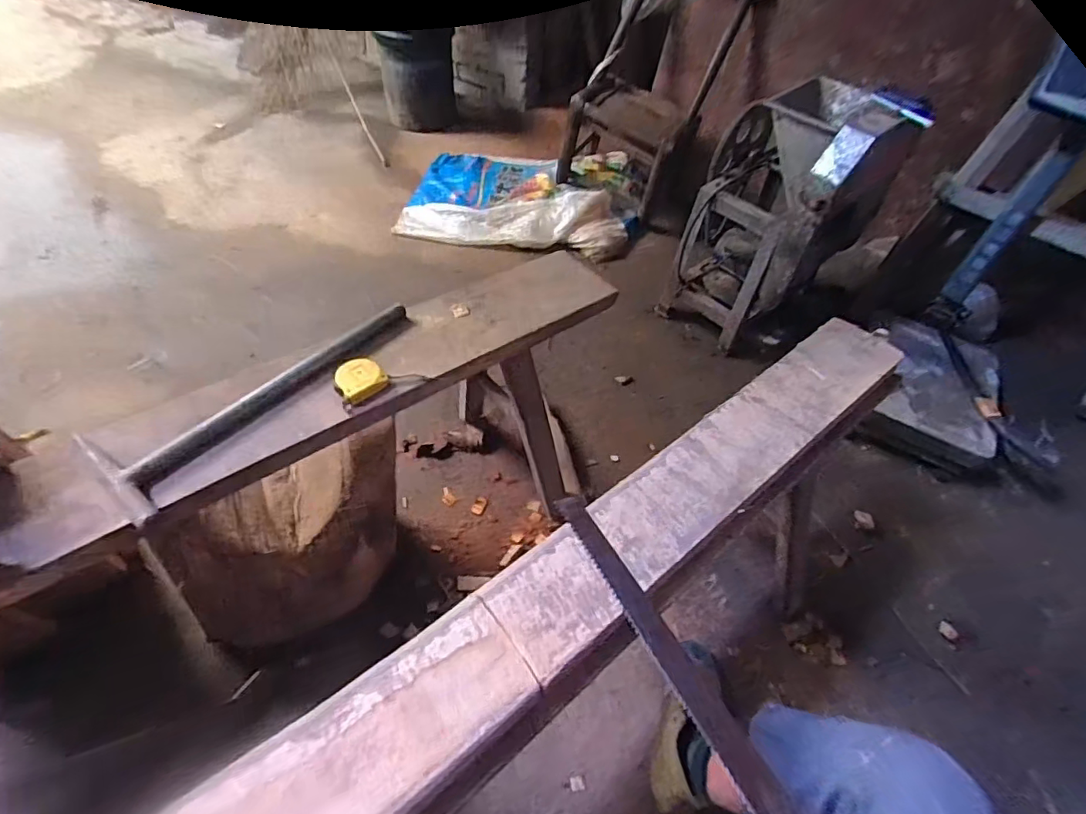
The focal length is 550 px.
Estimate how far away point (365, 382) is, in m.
0.70
